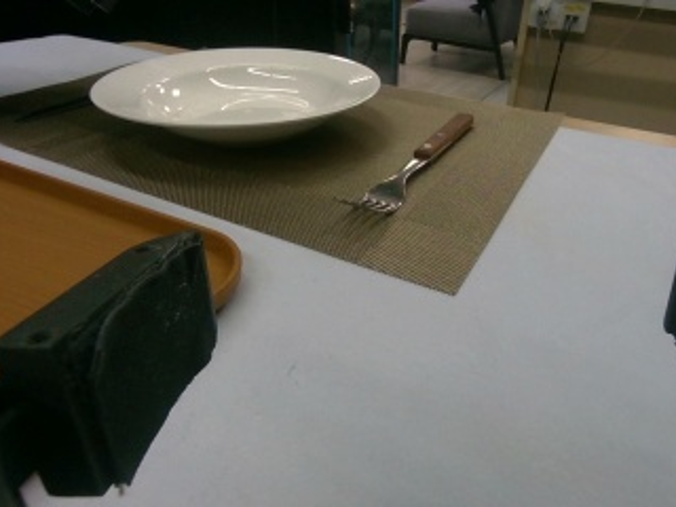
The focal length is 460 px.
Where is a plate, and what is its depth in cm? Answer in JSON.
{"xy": [243, 96], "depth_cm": 41.2}
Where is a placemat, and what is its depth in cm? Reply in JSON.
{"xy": [269, 186], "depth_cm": 29.4}
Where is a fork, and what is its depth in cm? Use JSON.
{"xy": [383, 197], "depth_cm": 28.7}
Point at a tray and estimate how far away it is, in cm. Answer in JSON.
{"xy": [45, 229], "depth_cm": 23.5}
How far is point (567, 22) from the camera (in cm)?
137.1
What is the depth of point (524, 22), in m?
1.420
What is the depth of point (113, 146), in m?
0.332
